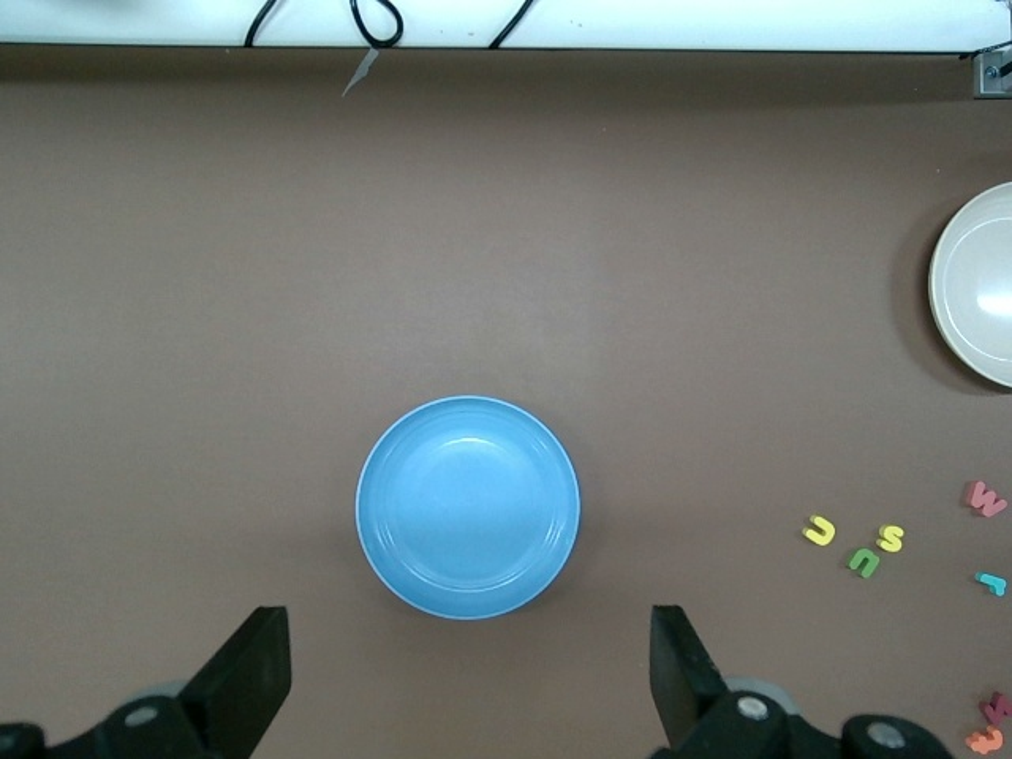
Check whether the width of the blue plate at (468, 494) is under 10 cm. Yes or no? No
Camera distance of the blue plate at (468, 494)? 55.7 cm
